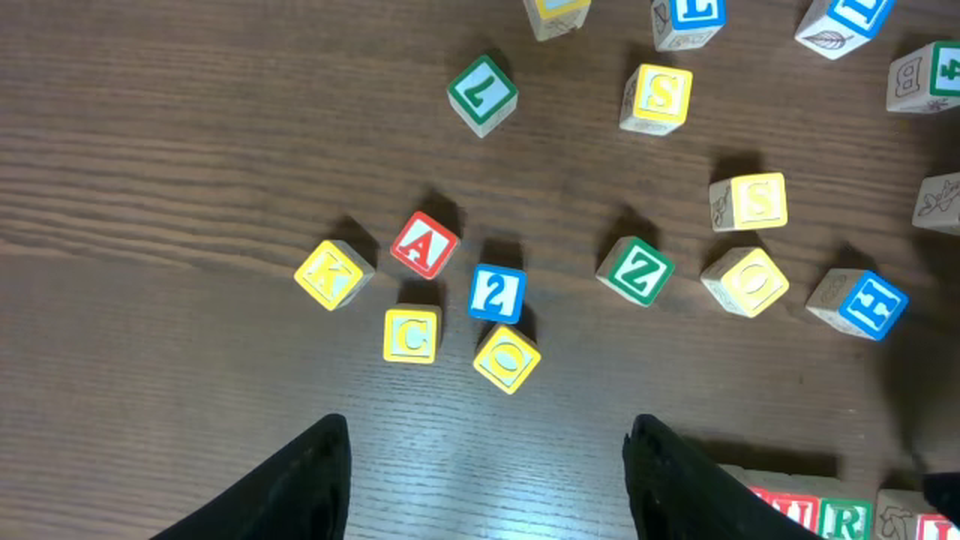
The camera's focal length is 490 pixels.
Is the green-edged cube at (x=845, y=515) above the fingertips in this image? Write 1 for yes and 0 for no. 0
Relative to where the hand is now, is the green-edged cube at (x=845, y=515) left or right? right
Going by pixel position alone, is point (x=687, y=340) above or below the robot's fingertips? above
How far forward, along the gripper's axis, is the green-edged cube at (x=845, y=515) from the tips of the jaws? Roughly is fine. roughly 12 centimeters
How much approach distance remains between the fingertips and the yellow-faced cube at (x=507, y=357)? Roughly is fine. roughly 16 centimeters
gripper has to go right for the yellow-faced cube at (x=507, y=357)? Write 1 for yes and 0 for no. 1
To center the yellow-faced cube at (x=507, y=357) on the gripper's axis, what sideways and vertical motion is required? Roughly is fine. right: 1 centimeter, down: 10 centimeters
